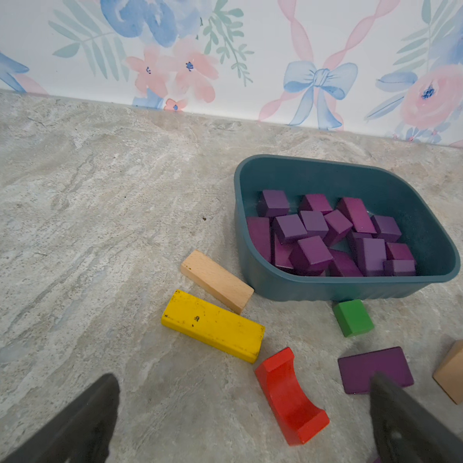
### The gripper should back off from the green cube at pixel [352, 315]; which way should it move sideways?
Left.

### Answer left or right: which side of the hand is the yellow bar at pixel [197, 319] on in the photo?
Left.

### The red arch block at pixel [303, 420] is the destination. Which way should the yellow bar be pushed: left or right?
Right.

### If the yellow bar were picked up and set down at the purple brick at pixel [359, 367], which way would it have moved across the image: left or right?
Right.

